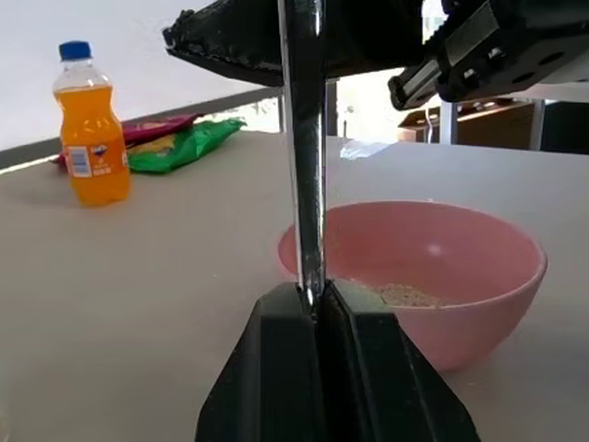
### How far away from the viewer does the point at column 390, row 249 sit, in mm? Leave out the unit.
330

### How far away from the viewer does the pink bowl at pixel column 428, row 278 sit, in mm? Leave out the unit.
313

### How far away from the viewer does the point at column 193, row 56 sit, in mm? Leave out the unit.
129

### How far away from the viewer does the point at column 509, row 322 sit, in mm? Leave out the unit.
235

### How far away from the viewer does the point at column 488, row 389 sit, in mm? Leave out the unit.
234

